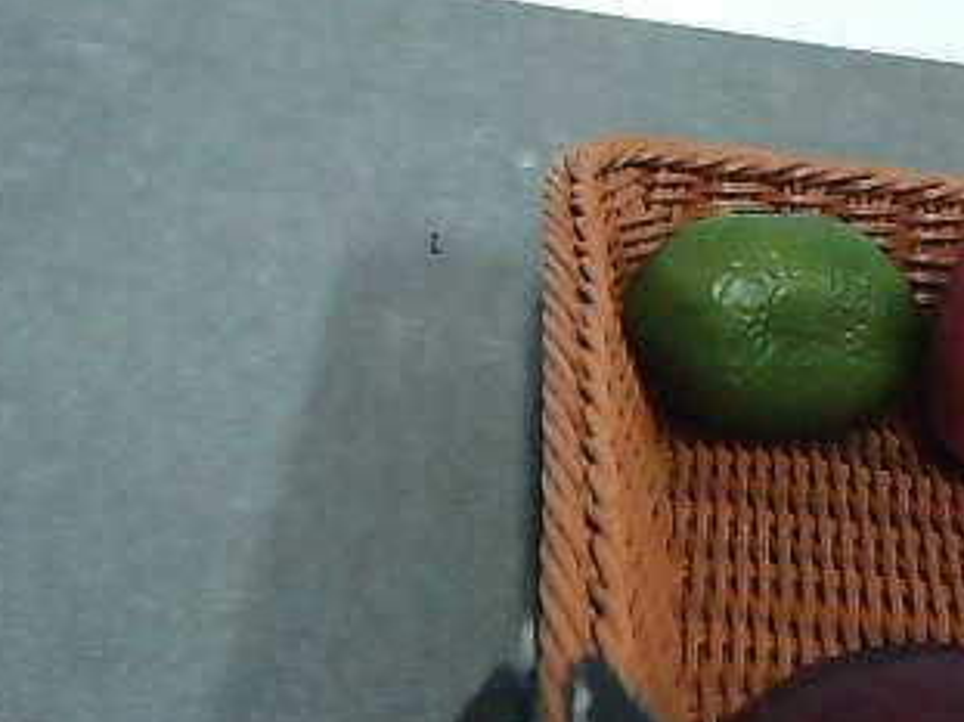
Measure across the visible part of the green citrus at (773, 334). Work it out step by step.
True span ≈ 5.8 cm
Edges: (773, 215), (773, 438)
Span in pixels = 438 - 215 = 223 px
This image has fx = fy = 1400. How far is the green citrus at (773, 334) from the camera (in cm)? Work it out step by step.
Depth = focal length * true span / span in pixels = 1400 * 5.8 / 223 = 36.4 cm
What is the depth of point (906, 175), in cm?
41.6
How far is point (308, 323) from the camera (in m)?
0.417
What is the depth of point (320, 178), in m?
0.506
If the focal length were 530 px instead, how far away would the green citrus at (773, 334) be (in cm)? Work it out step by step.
Depth = focal length * true span / span in pixels = 530 * 5.8 / 223 = 13.8 cm
